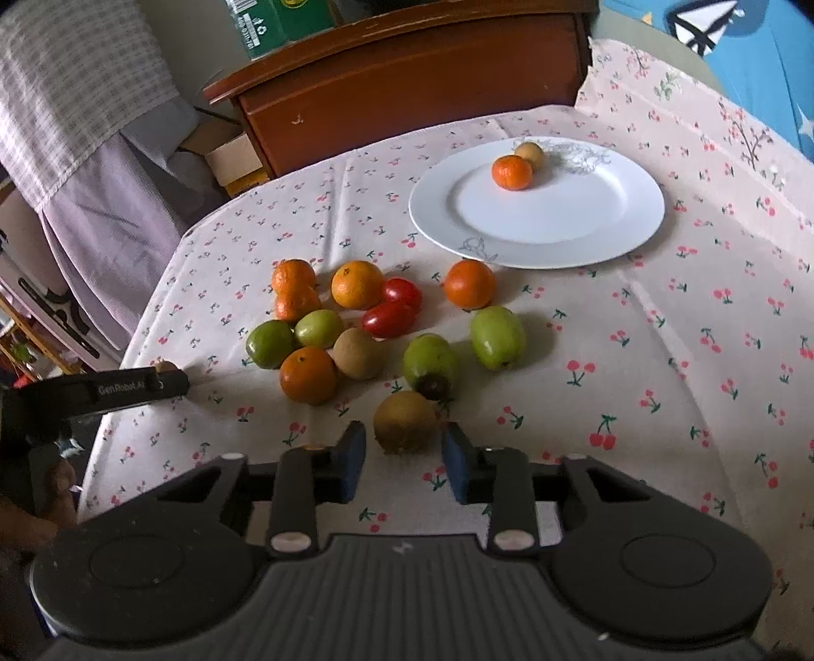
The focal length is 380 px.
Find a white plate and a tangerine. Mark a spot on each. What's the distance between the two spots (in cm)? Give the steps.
White plate: pixel (594, 205), depth ≈ 24.5 cm
Tangerine: pixel (309, 380), depth ≈ 19.3 cm
Difference across the image ≈ 22.9 cm
Depth difference = 24.5 - 19.3 = 5.2 cm
Distance = √(difference across the image² + depth difference²) = √(22.9² + 5.2²) = 23.5 cm
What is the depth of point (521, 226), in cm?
25.0
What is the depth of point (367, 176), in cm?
37.5
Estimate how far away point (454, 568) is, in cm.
5.1
